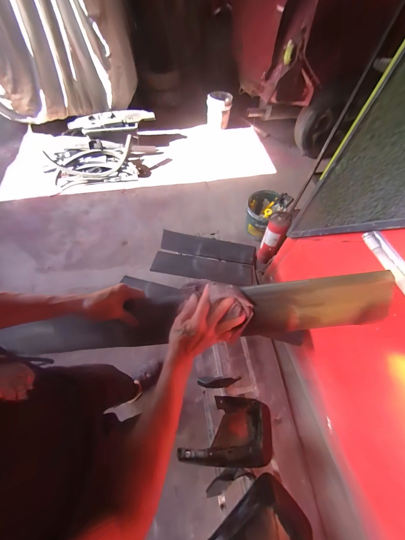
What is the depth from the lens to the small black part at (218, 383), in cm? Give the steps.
Opposite edges: (196, 380), (240, 379)
Physical size parallel to the image plane ~ 20.7 cm
Size in the image = sqrt((240 - 196)**2 + (380 - 379)**2) = 44 px
Focal length ~ 200 px
Depth = focal length * physical size / size in the image = 200 * 20.7 / 44 = 94.1 cm
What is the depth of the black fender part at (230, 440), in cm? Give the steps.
Opposite edges: (176, 450), (272, 450)
Physical size parallel to the image plane ~ 40.6 cm
Size in the image = 272 - 176 = 96 px
Depth = focal length * physical size / size in the image = 200 * 40.6 / 96 = 84.6 cm
